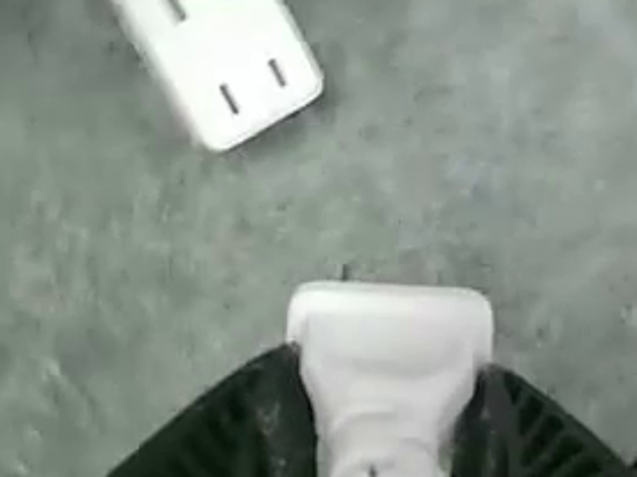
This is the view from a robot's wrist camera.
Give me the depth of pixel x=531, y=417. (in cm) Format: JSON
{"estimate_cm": 12.0}
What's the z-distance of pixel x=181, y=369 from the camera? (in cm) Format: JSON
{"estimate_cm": 25.3}
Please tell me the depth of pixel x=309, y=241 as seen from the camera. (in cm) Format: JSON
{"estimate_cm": 25.7}
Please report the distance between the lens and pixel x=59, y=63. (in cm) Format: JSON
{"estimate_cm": 23.7}
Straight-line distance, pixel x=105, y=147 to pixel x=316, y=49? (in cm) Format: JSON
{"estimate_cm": 5.4}
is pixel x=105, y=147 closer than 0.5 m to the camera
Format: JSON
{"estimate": true}
